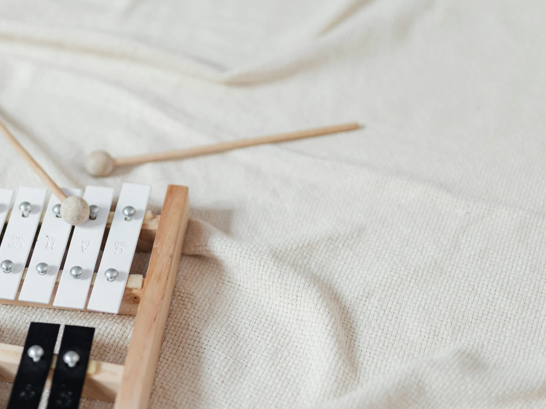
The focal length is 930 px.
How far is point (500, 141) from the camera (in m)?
0.653
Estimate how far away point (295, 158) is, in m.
0.650
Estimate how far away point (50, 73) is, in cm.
71.0
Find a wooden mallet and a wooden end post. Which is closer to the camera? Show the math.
Wooden mallet: pixel (110, 164), depth ≈ 64.5 cm
Wooden end post: pixel (141, 359), depth ≈ 52.3 cm
Comparison: 52.3 < 64.5
Closer: wooden end post
